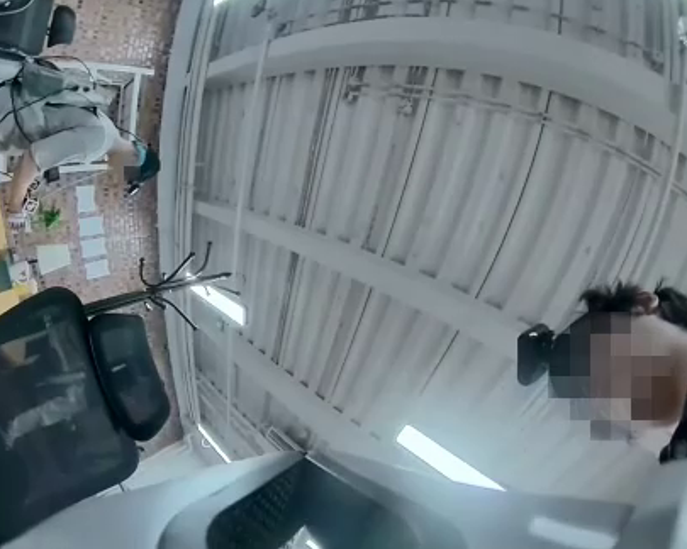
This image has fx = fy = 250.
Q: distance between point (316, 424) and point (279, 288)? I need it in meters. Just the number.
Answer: 1.491
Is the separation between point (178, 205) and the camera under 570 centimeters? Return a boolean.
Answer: true
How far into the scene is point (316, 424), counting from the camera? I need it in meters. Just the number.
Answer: 2.383
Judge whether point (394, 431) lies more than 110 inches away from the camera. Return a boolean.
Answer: false
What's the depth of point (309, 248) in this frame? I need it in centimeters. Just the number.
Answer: 199.2
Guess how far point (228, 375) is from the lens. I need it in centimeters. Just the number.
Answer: 284.1
